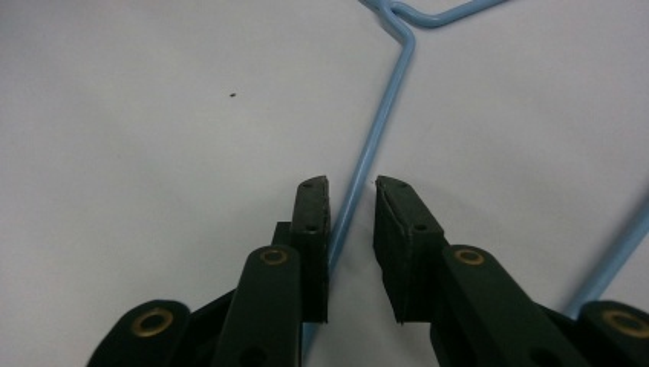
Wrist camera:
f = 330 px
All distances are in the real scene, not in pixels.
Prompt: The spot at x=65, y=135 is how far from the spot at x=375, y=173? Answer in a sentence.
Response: Going straight from the spot at x=375, y=173 to the spot at x=65, y=135 covers 4.6 inches.

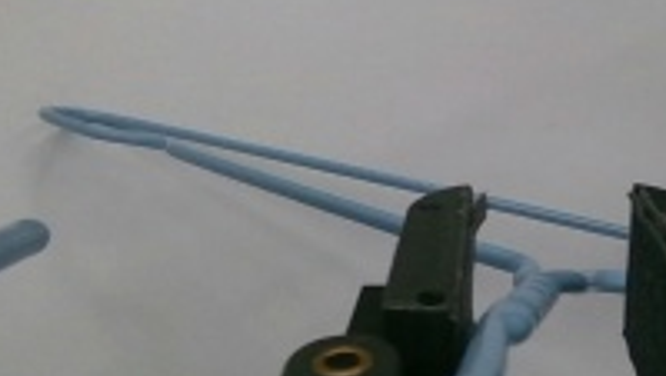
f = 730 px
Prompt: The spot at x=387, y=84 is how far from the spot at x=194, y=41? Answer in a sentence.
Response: Going straight from the spot at x=194, y=41 to the spot at x=387, y=84 covers 3.4 inches.

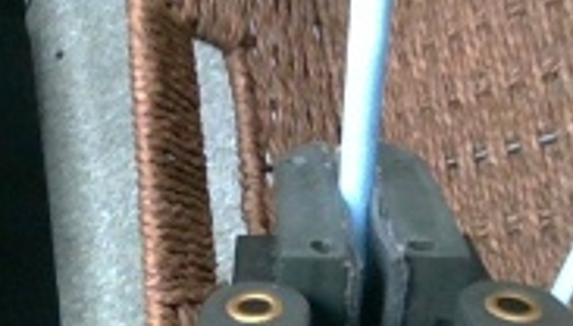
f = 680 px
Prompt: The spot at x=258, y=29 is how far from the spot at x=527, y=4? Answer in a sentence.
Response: Going straight from the spot at x=527, y=4 to the spot at x=258, y=29 covers 4.0 inches.

